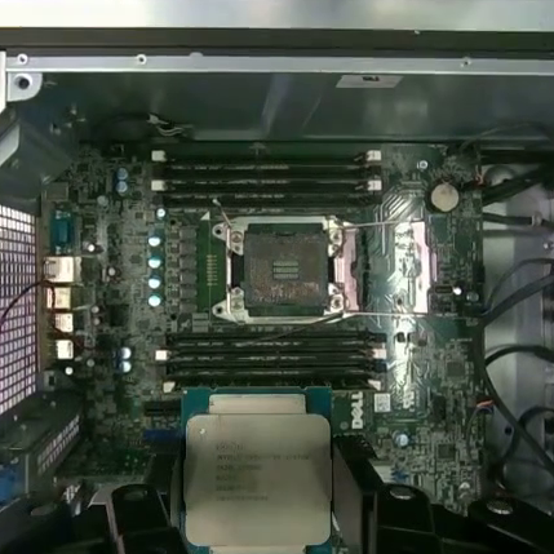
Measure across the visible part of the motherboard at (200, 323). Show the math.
Real size ≈ 30.0 cm
Endpoints: (47, 321), (474, 327)
Apparent size = √((474 − 47)² + (327 − 321)²) = 427 px
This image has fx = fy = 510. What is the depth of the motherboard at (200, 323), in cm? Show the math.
Depth = focal length × real size ÷ apparent size = 510 × 30.0 ÷ 427 = 35.8 cm
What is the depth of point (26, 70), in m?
0.21
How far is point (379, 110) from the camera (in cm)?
30.1
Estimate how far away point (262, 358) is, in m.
0.36
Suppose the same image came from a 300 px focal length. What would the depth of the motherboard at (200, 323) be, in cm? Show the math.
Depth = focal length × real size ÷ apparent size = 300 × 30.0 ÷ 427 = 21.1 cm
